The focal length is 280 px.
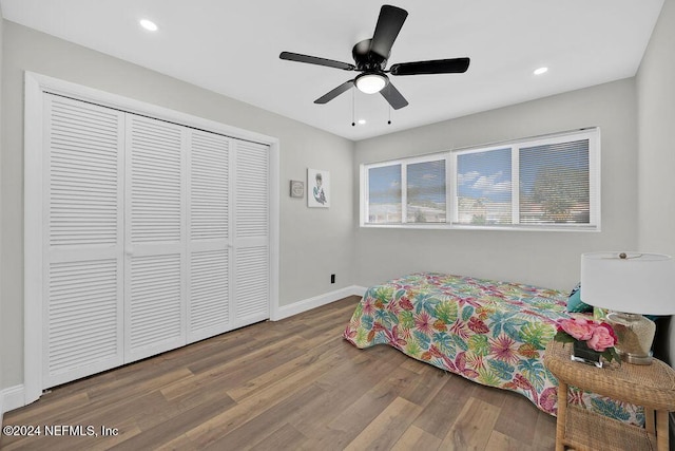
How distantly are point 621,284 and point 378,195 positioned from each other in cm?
339

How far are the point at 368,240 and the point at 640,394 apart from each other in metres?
3.48

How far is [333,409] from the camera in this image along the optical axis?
1926 mm

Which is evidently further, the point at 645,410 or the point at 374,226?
the point at 374,226

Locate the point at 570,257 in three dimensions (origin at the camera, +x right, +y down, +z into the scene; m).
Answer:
(2.37, 0.32, 2.85)

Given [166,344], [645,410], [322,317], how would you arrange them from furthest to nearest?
[322,317]
[166,344]
[645,410]

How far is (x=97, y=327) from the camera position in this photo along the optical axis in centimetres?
227

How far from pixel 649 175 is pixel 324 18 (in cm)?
269

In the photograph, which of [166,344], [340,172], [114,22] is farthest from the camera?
[340,172]

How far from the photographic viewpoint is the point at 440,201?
12.6 feet

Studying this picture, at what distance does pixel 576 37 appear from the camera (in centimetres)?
202

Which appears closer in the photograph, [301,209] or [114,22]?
[114,22]

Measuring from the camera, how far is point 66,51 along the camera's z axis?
6.86 feet

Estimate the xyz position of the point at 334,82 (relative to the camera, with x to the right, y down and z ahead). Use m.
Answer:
(-0.03, -1.37, 2.70)

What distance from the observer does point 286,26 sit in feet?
6.35

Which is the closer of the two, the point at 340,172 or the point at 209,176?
the point at 209,176

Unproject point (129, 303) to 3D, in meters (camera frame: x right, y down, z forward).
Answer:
(-1.81, 0.68, 2.43)

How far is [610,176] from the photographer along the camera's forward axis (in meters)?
2.65

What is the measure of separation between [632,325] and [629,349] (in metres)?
0.12

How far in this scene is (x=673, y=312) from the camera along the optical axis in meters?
1.24

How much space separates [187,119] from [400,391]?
10.0 feet

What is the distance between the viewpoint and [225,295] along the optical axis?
10.2ft

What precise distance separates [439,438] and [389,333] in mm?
1163
